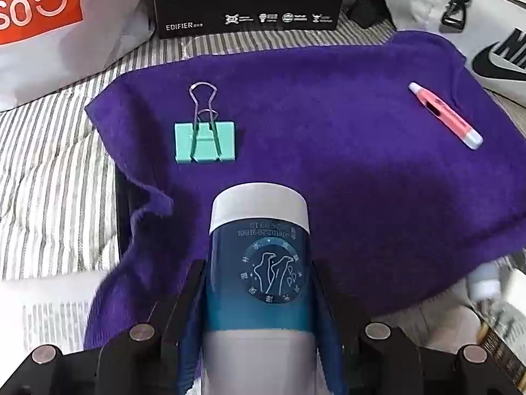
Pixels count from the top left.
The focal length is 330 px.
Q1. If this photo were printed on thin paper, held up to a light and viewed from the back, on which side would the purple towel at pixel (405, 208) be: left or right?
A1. left

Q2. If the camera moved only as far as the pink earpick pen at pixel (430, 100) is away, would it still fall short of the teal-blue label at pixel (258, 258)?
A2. no

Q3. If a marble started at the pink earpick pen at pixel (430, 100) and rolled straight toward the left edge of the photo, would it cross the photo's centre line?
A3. yes

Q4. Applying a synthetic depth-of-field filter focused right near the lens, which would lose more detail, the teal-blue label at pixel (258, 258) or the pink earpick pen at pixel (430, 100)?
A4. the pink earpick pen

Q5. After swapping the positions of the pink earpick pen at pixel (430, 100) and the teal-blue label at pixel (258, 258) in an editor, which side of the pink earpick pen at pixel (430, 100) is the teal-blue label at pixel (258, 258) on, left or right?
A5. right

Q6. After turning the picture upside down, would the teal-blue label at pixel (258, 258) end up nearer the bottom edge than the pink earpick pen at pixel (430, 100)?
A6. no

